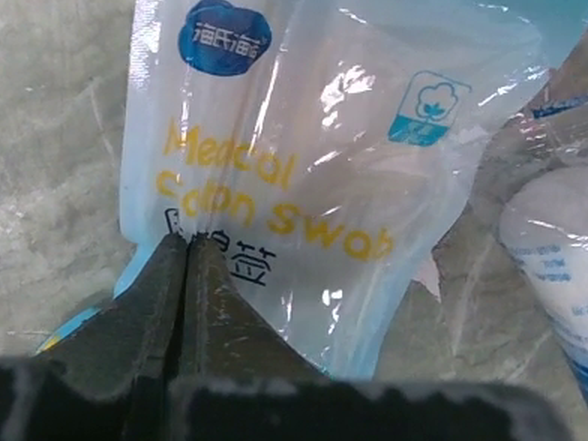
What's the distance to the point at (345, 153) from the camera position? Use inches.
The camera is 5.7 in from the point at (345, 153).
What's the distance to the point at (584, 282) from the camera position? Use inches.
The camera is 6.0 in from the point at (584, 282).
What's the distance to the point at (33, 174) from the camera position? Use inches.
The camera is 5.9 in from the point at (33, 174).
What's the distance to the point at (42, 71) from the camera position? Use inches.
The camera is 5.5 in from the point at (42, 71).
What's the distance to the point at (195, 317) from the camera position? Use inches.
The camera is 3.7 in from the point at (195, 317).
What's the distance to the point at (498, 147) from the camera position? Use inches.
The camera is 6.5 in from the point at (498, 147).
